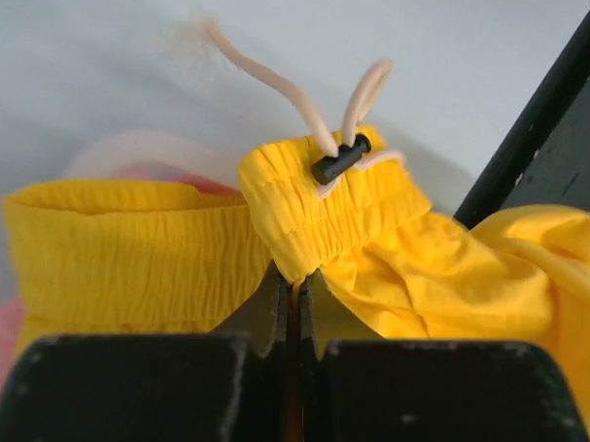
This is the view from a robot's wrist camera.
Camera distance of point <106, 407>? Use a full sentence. From the lens, point <106, 407> is about 31 millimetres away.
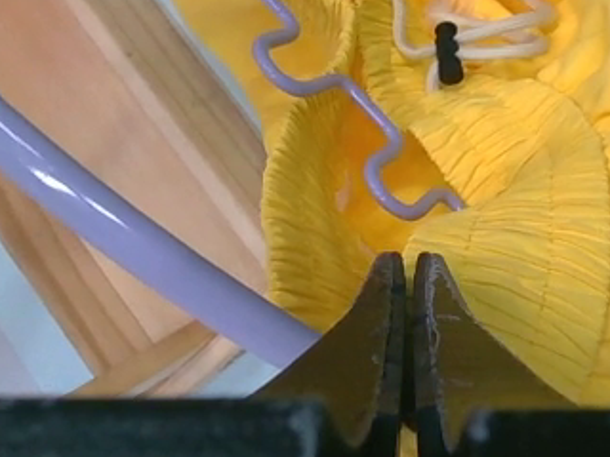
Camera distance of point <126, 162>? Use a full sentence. From the lens, point <126, 162> is about 561 millimetres away.
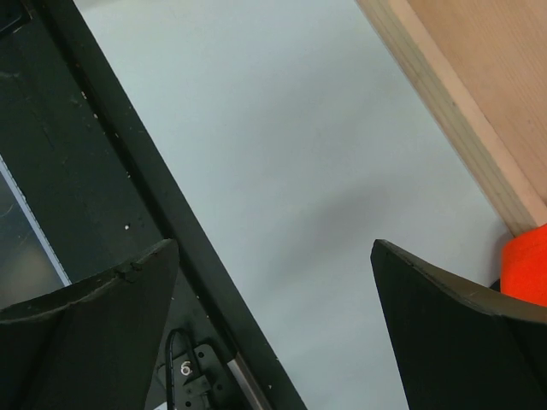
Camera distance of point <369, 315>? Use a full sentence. From the lens, point <369, 315> is about 357 millimetres away.
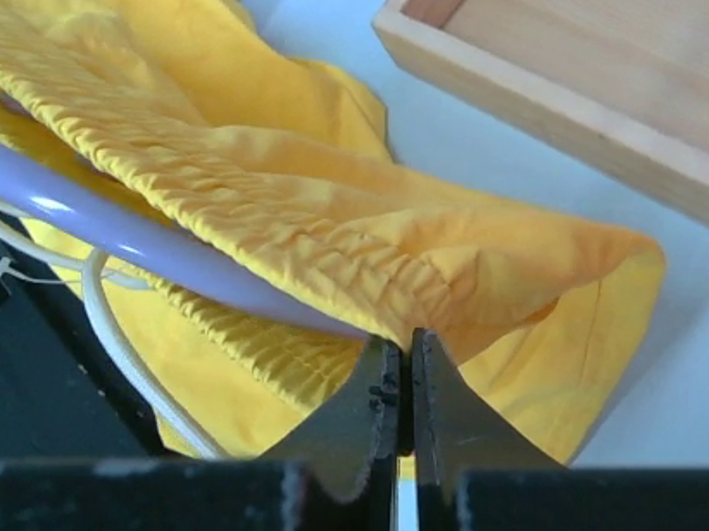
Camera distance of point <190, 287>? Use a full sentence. From the lens, point <190, 287> is about 160 millimetres away.
